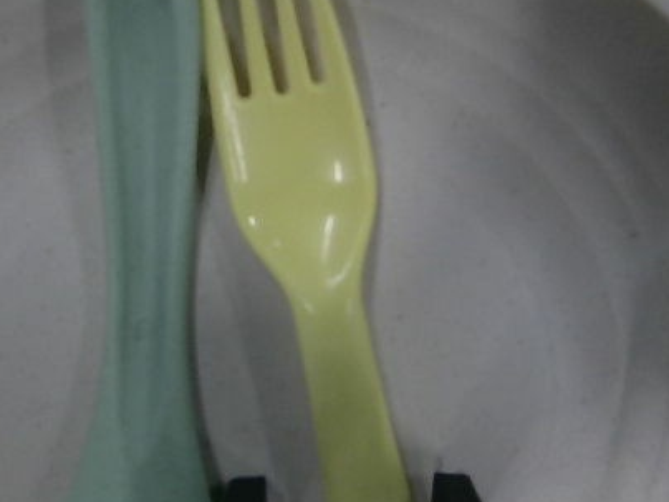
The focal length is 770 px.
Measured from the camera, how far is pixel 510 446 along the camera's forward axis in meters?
0.156

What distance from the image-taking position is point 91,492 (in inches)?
5.67

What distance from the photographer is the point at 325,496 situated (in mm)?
144

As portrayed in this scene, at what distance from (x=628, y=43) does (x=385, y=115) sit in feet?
0.132

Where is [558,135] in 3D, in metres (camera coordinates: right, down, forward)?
(0.039, -0.020, 0.135)

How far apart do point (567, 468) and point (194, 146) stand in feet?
0.325

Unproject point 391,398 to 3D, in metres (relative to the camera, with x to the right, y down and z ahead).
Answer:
(0.011, 0.029, 0.150)

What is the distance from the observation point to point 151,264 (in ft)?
0.427

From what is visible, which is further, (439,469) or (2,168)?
(439,469)

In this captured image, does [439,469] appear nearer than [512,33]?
No

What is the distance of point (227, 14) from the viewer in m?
0.120

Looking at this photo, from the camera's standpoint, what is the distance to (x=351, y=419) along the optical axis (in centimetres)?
14.0

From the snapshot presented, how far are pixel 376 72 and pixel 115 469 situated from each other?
0.086 meters

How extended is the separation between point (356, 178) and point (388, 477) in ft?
0.188

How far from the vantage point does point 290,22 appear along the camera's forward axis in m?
0.120

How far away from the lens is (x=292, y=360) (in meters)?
0.144
